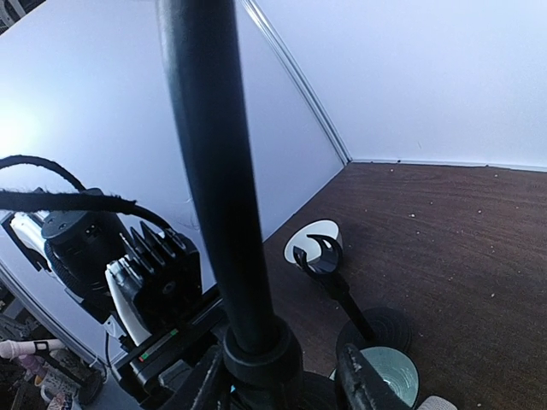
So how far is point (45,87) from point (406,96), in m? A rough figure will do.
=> About 0.89 metres, straight-line.
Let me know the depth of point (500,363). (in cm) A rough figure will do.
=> It's roughly 23 centimetres from the lens.
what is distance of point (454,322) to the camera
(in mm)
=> Around 312 millimetres.
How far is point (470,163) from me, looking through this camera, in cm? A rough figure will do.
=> Point (470,163) sits about 56 centimetres away.
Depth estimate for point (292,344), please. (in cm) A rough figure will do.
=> Roughly 7 centimetres.
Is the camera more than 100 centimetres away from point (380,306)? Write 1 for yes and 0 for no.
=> 0
